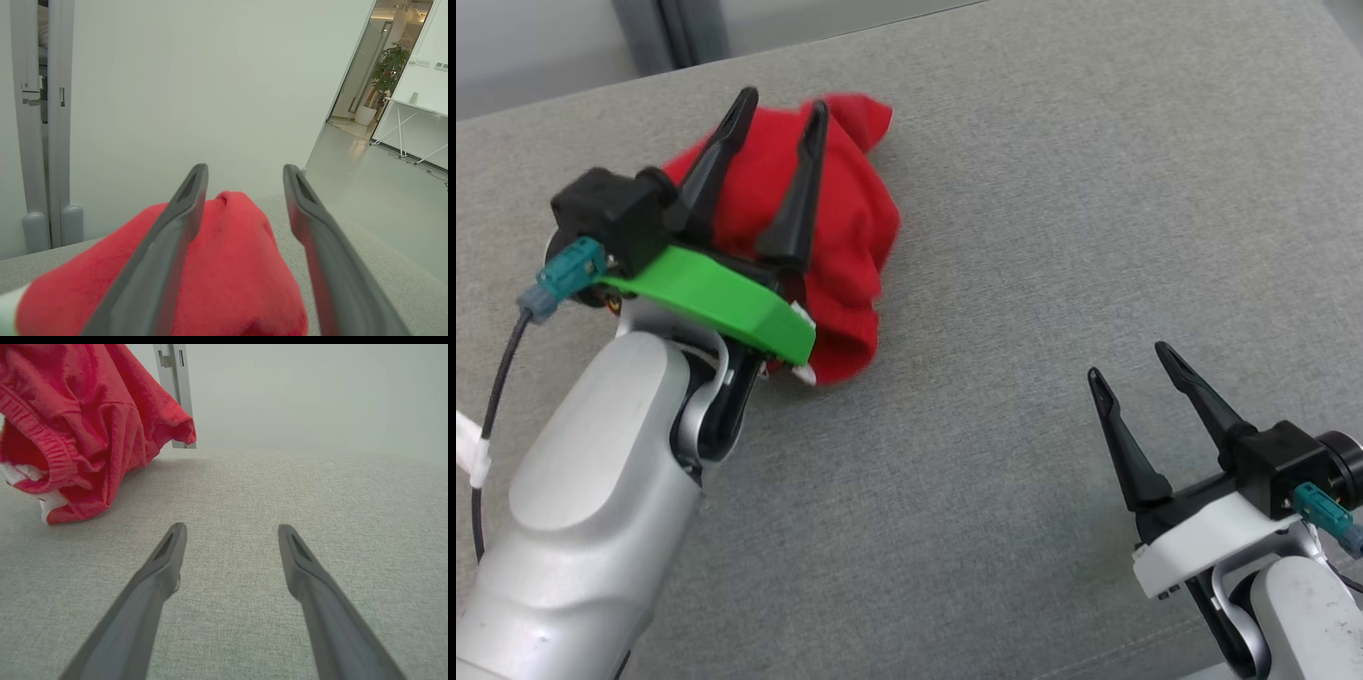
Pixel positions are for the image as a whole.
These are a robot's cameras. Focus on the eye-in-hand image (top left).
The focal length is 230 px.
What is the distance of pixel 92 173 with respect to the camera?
1.735 ft

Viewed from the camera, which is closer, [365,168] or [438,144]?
[365,168]

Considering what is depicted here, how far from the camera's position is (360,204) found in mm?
1572

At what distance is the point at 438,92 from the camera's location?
249.8 cm

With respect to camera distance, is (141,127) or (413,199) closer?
(141,127)

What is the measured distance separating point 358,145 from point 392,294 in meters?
3.159

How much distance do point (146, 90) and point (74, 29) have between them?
16.0 cm

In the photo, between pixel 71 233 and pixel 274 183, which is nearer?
pixel 71 233

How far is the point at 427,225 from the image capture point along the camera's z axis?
1520 millimetres

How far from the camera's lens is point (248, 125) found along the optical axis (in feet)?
2.441

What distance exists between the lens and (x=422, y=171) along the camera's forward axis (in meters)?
2.635

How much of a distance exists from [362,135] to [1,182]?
13.616ft

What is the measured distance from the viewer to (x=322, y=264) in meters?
0.065

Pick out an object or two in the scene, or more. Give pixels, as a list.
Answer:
- garment (228,262)

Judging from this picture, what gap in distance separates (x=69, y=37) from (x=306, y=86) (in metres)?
0.720

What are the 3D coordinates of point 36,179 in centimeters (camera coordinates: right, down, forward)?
(-36.9, 2.3, 46.9)

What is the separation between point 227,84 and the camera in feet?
2.042

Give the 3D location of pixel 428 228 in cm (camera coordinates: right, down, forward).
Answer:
(140.1, 42.0, 147.8)
